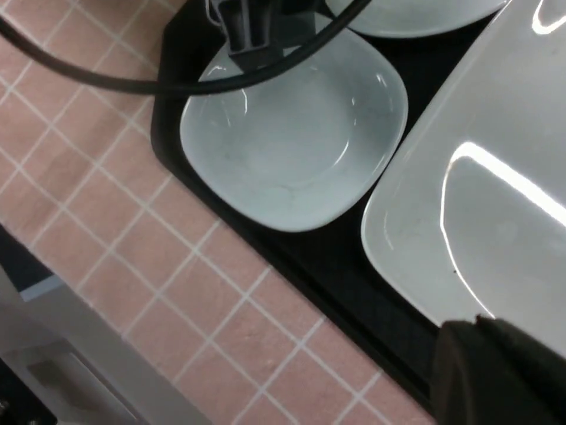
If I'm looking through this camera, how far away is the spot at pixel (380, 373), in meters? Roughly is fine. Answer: 0.34
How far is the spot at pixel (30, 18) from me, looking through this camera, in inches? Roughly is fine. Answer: 16
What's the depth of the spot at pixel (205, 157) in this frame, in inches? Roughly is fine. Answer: 14
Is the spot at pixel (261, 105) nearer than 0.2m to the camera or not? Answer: No.
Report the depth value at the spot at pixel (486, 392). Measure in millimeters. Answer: 86
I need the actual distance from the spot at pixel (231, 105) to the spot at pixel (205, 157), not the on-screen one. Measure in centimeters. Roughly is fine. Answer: 4
